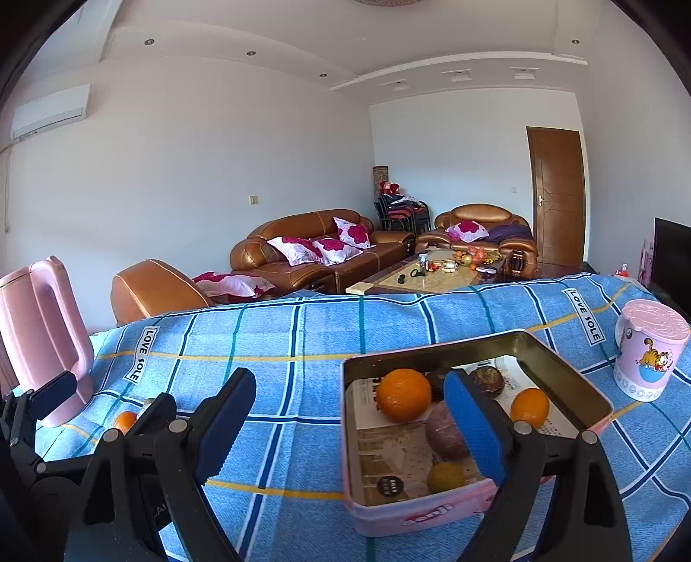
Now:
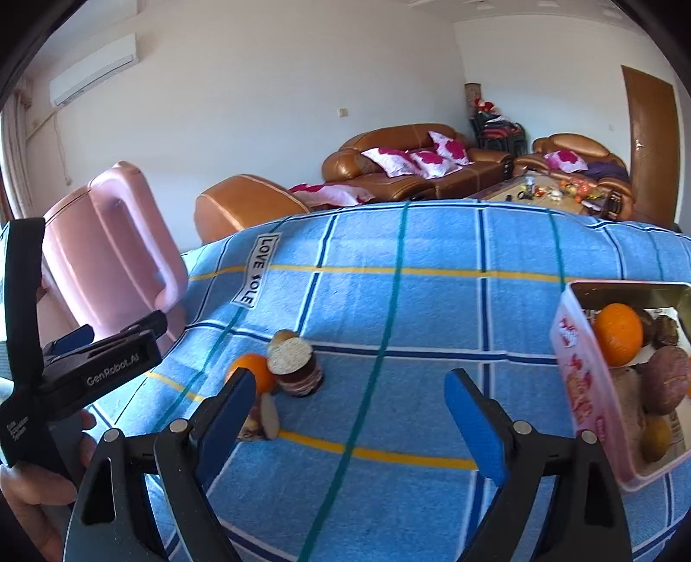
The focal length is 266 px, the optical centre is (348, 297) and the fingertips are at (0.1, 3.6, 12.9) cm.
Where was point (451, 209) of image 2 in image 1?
[275, 308]
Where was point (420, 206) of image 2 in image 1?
[254, 307]
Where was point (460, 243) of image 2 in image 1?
[277, 335]
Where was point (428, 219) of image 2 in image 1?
[256, 317]
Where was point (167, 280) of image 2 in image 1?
[79, 354]
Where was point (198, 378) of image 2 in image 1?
[99, 429]
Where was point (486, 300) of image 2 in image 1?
[293, 378]
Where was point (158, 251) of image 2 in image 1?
[73, 331]
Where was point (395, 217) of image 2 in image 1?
[234, 317]
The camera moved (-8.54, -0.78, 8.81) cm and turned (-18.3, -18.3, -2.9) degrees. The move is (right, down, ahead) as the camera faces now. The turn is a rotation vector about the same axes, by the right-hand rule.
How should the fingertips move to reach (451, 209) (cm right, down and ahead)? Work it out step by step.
Match in image 1: (275, 308)
Lens distortion: too large to triangulate
Estimated depth ≈ 24.0 cm
Right of the camera ≈ 10.2 cm
Down from the camera ≈ -8.7 cm
Offset = (right, down, depth) − fingertips = (10.2, -8.7, 24.0) − (0.1, 3.6, 12.9) = (10.1, -12.3, 11.1) cm
Is that point where the fingertips would close? no
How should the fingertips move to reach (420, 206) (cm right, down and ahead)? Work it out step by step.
Match in image 1: (254, 307)
Lens distortion: too large to triangulate
Estimated depth ≈ 25.5 cm
Right of the camera ≈ 7.4 cm
Down from the camera ≈ -9.4 cm
Offset = (right, down, depth) − fingertips = (7.4, -9.4, 25.5) − (0.1, 3.6, 12.9) = (7.3, -13.0, 12.6) cm
Is that point where the fingertips would close? no
